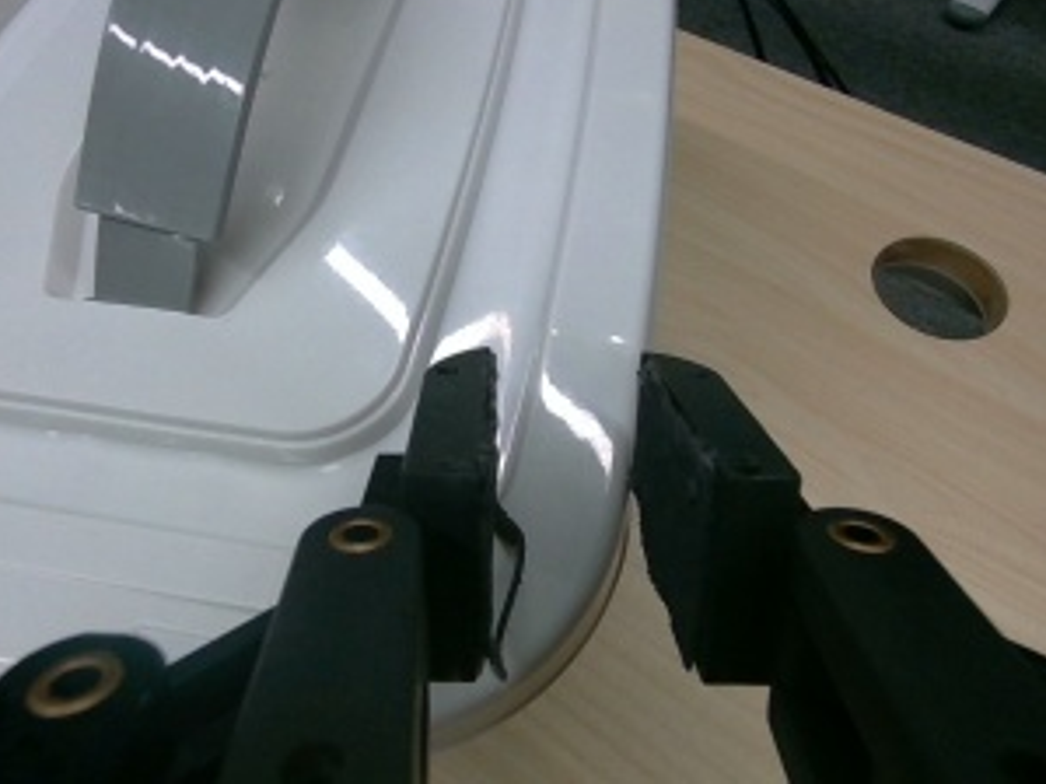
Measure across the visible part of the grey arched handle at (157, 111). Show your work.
Physical size ≈ 2.1 cm
Opposite edges: (93, 94), (239, 133)
Apparent size = sqrt((239 - 93)^2 + (133 - 94)^2) = 151 px
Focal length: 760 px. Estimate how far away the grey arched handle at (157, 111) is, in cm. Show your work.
Distance = focal length * physical size / apparent size = 760 * 2.1 / 151 = 10.6 cm
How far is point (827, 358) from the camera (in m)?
0.274
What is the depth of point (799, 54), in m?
1.374
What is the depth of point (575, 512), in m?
0.092
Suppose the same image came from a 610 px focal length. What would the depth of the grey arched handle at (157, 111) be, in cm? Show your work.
Distance = focal length * physical size / apparent size = 610 * 2.1 / 151 = 8.5 cm
